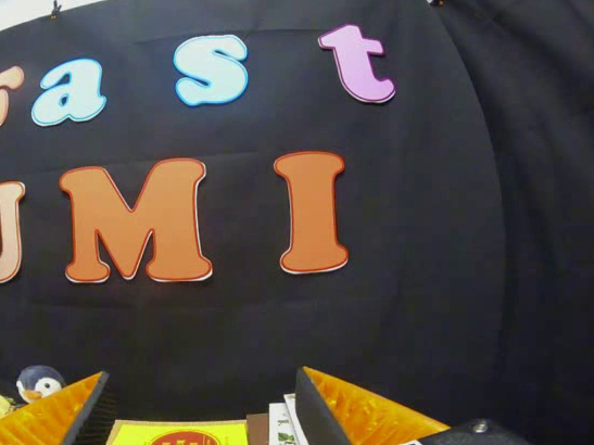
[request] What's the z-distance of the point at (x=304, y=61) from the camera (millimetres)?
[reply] 847 millimetres
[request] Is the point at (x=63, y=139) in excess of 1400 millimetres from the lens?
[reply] no
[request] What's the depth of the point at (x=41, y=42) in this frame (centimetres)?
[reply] 77.5 centimetres
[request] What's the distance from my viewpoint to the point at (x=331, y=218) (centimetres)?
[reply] 82.2 centimetres
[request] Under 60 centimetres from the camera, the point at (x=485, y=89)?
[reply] no
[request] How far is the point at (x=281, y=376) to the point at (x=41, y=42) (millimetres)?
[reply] 1319 millimetres
